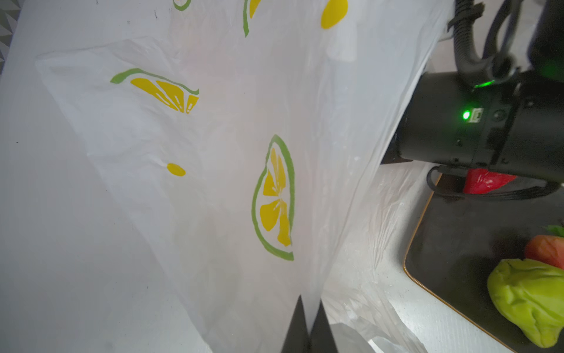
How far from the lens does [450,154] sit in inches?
5.15

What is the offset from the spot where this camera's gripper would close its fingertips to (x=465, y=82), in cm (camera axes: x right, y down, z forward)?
(9.7, -10.7, 1.9)

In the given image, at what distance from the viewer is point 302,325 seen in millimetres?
71

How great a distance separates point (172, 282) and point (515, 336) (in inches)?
14.94

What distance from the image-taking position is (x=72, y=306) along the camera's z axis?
0.725 feet

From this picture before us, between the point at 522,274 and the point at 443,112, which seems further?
the point at 522,274

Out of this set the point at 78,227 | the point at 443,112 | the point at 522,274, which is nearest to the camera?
the point at 443,112

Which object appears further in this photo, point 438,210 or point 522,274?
point 438,210

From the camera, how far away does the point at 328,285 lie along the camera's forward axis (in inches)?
9.32

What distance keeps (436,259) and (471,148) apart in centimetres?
16.7

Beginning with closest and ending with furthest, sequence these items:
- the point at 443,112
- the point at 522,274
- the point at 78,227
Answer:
the point at 443,112 < the point at 522,274 < the point at 78,227

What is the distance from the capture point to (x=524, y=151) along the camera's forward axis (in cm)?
10.9

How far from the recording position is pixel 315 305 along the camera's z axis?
0.082 m

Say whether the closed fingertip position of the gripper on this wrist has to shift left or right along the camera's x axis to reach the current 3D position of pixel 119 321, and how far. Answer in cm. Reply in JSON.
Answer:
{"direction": "left", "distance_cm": 19.7}

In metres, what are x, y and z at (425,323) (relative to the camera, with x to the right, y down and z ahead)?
(0.149, 0.147, 0.228)

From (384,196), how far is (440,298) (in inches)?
4.90

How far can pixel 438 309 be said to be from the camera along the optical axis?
0.231m

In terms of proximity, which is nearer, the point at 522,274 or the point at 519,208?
the point at 522,274

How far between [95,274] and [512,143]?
391 millimetres

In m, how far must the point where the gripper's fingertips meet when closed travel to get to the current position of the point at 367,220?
0.186

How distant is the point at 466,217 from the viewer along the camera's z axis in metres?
0.250

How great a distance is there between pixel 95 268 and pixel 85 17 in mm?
343

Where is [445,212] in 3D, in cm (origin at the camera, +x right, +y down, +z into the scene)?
(19.0, 3.0, 25.2)

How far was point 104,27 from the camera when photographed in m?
0.293

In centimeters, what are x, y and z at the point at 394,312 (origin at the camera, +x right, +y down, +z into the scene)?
(11.3, 13.6, 23.0)

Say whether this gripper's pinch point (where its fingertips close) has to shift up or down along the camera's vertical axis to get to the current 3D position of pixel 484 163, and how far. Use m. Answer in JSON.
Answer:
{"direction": "up", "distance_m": 0.065}

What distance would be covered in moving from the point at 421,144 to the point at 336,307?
0.608 feet
